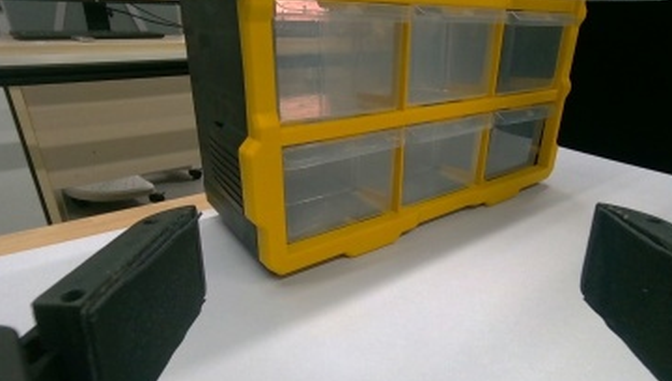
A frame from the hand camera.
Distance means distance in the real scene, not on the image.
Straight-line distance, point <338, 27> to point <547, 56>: 283 mm.
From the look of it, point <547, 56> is 444 mm from the camera.
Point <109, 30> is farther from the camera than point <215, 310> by 1257 mm.
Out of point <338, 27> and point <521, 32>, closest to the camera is point <338, 27>.
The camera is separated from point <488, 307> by 286 mm.
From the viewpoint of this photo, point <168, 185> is 1946 mm away.
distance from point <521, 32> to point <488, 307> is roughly 285 mm
